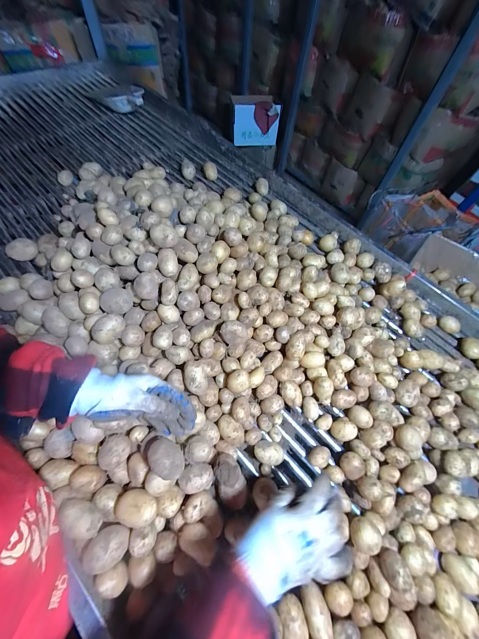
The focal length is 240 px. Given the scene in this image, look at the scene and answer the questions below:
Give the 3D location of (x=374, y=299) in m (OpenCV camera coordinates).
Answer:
(0.374, -0.054, 0.667)

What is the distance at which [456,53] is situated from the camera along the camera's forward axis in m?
1.033

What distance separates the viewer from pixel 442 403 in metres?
0.528

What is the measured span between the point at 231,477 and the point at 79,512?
0.230 m

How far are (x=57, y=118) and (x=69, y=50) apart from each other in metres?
0.497

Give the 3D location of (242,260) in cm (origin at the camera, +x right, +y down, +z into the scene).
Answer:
(0.8, -14.4, 59.1)

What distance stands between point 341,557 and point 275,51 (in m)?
2.602

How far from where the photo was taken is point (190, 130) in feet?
3.209

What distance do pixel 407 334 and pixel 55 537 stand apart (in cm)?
80.0

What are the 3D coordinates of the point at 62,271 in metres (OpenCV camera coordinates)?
(-0.374, -0.100, 0.507)

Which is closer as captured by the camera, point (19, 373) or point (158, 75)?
point (19, 373)

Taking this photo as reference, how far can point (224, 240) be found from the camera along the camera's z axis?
57.0 cm

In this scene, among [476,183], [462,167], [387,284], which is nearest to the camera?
[387,284]

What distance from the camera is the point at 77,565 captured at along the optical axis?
1.150ft

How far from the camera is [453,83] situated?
1095 millimetres

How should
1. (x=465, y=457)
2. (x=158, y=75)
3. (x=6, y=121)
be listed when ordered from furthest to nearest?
(x=158, y=75) > (x=6, y=121) > (x=465, y=457)

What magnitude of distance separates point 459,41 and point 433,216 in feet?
2.420

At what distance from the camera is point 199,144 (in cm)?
96.5

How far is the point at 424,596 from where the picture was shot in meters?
0.380

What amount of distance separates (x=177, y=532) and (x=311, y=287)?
1.728 feet

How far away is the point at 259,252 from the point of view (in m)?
0.647

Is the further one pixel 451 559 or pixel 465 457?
pixel 465 457
